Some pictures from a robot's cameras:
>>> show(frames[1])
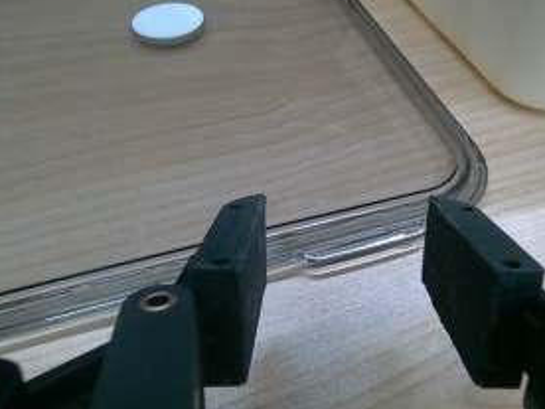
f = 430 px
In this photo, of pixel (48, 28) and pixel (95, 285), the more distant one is pixel (48, 28).
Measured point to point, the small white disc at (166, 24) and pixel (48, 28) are 6.1 cm apart.
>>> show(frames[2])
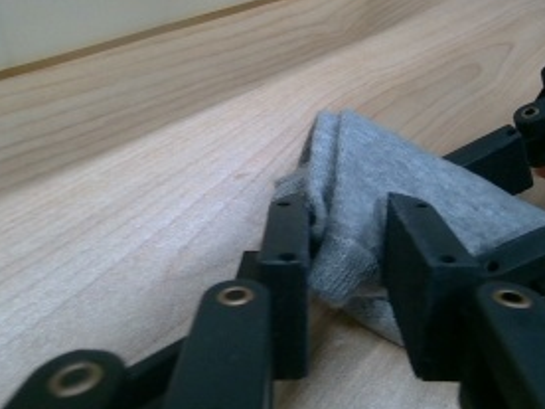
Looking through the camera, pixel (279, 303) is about 7.3 cm away.
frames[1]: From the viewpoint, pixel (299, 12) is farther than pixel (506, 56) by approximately 6.1 cm.
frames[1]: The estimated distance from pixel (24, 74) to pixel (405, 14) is 19.3 cm.
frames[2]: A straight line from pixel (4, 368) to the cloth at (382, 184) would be 9.2 cm long.
